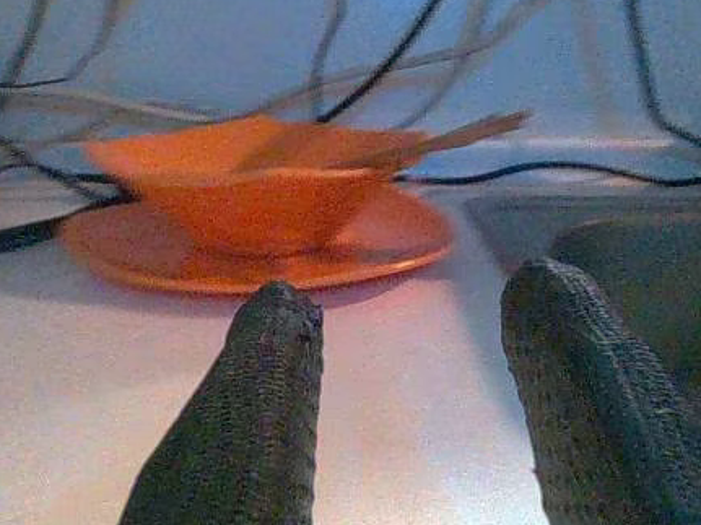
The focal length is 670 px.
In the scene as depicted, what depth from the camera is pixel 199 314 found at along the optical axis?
12.52 inches

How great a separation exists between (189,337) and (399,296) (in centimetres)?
10.7

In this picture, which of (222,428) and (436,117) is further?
(436,117)

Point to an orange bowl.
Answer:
[256, 184]

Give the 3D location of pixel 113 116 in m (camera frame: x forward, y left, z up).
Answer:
(0.544, 0.194, 0.119)

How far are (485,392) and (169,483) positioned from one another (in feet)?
0.665

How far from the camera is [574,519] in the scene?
0.241 feet

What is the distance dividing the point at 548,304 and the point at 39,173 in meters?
0.540

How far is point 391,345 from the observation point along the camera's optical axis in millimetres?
290

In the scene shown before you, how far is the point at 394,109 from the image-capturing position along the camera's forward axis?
1.799 ft

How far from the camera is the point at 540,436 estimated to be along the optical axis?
0.291ft

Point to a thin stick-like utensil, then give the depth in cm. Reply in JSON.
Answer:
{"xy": [469, 132], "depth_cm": 31.3}

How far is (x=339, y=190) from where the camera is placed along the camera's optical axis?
334 mm

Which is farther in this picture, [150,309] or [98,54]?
[98,54]

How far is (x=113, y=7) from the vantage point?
51.6 centimetres

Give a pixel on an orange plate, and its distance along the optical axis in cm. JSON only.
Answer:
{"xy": [379, 241], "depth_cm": 40.6}

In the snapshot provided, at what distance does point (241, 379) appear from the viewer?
7.5 cm

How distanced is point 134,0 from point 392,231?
0.933 ft

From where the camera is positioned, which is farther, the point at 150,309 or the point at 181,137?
the point at 181,137

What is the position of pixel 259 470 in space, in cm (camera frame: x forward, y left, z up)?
(6.4, 0.9, -2.0)
